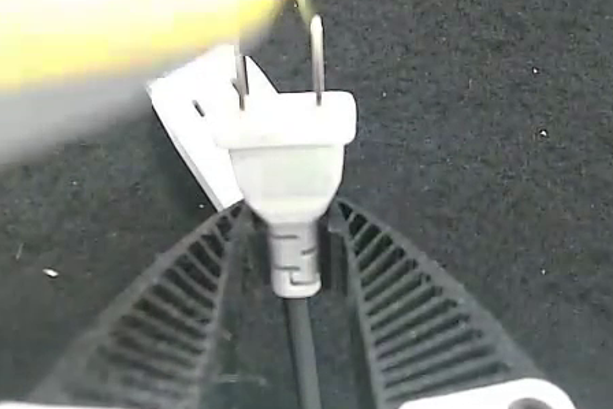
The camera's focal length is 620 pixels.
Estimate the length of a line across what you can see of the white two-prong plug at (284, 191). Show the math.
Actual size ~ 4.0 cm
Edge pixels: (284, 93), (284, 297)
Size in the image = 297 - 93 = 204 px
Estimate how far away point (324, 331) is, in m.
0.173
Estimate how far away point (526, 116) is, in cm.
20.9
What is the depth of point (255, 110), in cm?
11.0
